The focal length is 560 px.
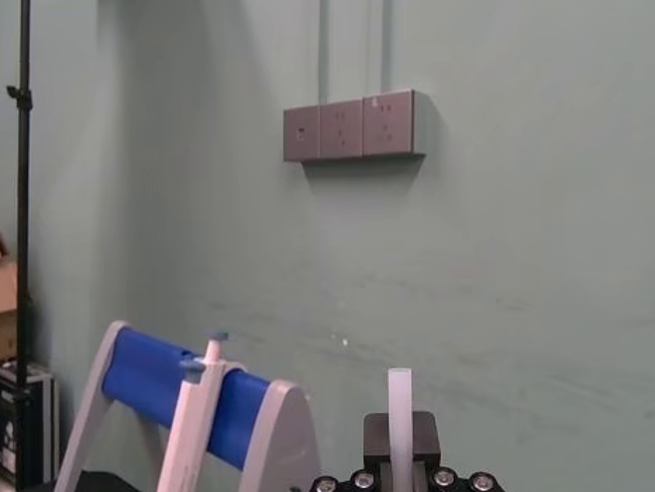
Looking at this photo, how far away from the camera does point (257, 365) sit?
3.406ft

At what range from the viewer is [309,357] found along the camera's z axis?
3.089 ft

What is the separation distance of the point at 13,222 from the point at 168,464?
1.838 metres

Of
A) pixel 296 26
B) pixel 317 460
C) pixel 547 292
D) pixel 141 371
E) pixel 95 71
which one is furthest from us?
pixel 95 71

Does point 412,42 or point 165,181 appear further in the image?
point 165,181

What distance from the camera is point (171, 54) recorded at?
1226 millimetres

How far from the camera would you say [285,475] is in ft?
1.403

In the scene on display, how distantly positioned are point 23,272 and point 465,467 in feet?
2.959

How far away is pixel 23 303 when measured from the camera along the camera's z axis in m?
1.142

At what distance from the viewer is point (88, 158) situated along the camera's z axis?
59.85 inches

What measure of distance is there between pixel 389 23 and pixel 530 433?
1.965 feet

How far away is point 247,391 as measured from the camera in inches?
17.92

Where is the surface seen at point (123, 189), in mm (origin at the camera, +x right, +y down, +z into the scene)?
(-497, -138, 1385)

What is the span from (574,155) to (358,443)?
1.755 ft

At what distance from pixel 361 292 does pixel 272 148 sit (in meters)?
0.318

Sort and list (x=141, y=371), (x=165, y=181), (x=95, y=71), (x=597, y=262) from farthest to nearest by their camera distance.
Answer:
(x=95, y=71) → (x=165, y=181) → (x=597, y=262) → (x=141, y=371)

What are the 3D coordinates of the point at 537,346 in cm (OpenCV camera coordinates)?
(25.6, 12.2, 66.4)

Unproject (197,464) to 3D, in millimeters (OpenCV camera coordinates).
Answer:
(-103, 174, 454)

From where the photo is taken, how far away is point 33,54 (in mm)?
1783

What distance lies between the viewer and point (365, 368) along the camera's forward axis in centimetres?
85.6

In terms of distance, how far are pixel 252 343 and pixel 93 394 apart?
0.455 m

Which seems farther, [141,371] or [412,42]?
[412,42]

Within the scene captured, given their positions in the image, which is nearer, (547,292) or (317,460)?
(317,460)
